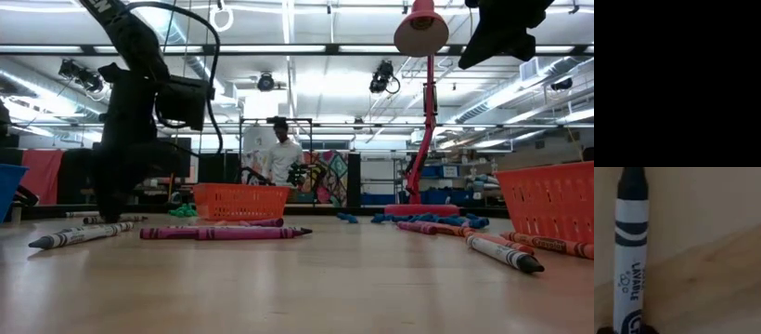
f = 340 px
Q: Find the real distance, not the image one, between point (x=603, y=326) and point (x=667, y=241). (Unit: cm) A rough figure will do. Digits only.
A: 3
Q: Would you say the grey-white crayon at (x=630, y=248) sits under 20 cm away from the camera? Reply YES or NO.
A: YES
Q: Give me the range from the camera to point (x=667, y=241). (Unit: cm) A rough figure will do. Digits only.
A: 10
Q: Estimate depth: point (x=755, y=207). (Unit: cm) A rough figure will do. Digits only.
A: 10
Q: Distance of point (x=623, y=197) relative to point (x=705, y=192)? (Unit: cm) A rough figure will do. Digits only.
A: 2
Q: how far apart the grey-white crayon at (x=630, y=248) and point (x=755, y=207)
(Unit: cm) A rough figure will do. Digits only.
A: 4
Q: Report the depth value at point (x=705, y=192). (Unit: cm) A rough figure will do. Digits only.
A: 9
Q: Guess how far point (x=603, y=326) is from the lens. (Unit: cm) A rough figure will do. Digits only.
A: 10
